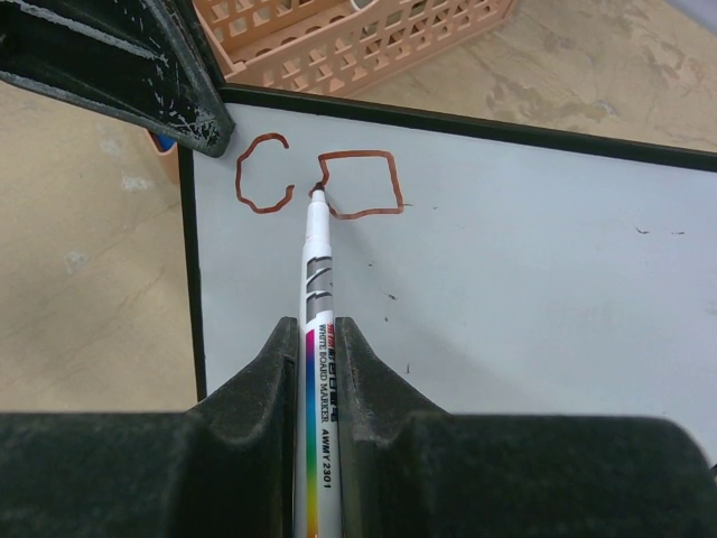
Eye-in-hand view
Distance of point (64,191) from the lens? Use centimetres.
33.9
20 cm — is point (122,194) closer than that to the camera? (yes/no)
no
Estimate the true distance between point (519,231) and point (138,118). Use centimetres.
14.9
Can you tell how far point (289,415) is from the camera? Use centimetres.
9.0
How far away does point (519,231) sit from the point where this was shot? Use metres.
0.197
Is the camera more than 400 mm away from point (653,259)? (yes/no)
no
